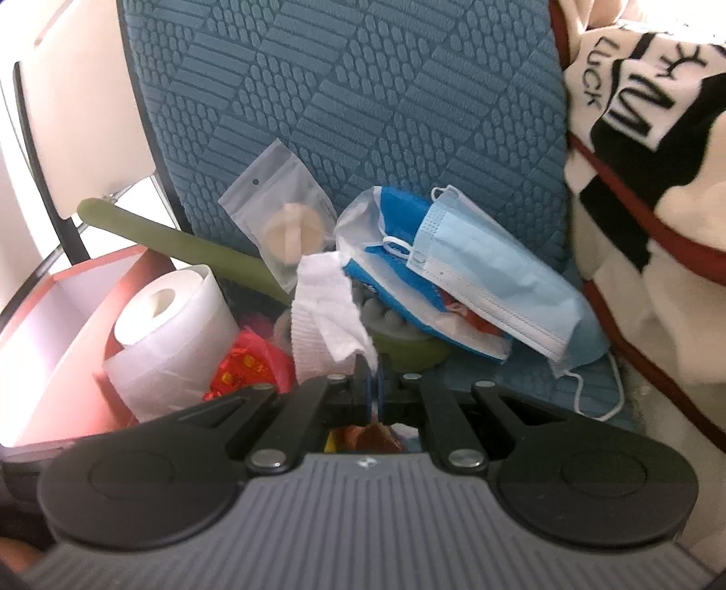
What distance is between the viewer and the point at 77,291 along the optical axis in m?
0.367

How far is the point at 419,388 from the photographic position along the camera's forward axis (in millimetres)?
93

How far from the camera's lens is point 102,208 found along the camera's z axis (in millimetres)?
287

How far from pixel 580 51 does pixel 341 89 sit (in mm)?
185

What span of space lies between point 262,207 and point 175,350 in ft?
0.438

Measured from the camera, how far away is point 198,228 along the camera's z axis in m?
0.296

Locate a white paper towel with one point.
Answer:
[327,312]

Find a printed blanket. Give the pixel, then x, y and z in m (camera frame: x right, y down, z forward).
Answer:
(635, 191), at (0.150, -0.050, 0.141)

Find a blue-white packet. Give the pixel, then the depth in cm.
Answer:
(386, 227), 22.3 cm

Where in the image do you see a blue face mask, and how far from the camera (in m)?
(490, 281), 0.211 m

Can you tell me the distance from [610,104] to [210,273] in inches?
12.22

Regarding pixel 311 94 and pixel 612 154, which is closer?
pixel 612 154

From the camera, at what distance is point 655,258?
0.428 ft

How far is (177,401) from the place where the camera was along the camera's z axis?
21.3 cm

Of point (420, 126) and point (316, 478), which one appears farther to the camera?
point (420, 126)

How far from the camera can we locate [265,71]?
221 millimetres

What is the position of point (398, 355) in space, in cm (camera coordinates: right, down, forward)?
(2.1, 5.2, 23.0)

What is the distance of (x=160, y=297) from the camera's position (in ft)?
0.814

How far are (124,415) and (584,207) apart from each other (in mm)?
407

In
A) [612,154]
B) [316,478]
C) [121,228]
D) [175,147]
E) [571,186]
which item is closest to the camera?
[316,478]

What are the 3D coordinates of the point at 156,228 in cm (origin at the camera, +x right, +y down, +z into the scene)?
(-20.5, -5.0, 28.1)
